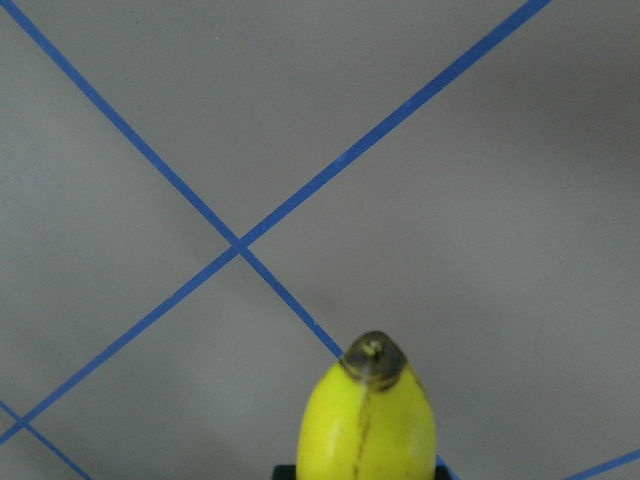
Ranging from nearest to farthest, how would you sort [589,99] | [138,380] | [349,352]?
[349,352], [589,99], [138,380]

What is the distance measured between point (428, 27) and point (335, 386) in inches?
11.05

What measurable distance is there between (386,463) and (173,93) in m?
0.335

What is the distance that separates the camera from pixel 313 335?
1.464 ft

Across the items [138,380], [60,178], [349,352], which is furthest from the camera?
[138,380]

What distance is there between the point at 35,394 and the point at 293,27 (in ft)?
1.664

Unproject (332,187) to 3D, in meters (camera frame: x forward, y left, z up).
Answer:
(0.386, -0.010, 0.042)

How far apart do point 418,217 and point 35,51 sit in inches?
13.65

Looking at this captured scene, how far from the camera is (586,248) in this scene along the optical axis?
370mm

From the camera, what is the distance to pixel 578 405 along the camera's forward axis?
427 mm

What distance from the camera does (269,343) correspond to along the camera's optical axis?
1.505 ft

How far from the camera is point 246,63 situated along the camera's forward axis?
35.8 centimetres

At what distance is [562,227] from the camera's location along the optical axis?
367 mm

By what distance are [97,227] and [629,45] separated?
45.7 cm

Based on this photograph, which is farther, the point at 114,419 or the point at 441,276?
the point at 114,419

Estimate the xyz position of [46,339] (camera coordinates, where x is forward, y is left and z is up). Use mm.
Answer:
(506, 301, -111)

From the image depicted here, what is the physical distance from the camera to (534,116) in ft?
1.114

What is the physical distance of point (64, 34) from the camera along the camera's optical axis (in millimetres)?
372

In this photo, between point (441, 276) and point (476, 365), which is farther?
point (476, 365)

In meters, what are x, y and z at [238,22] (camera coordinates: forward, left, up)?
(0.347, 0.062, 0.163)

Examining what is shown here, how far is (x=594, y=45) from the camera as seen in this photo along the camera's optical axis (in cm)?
31.6

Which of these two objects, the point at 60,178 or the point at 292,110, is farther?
the point at 60,178

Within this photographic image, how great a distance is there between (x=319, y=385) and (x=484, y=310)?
29.0 cm
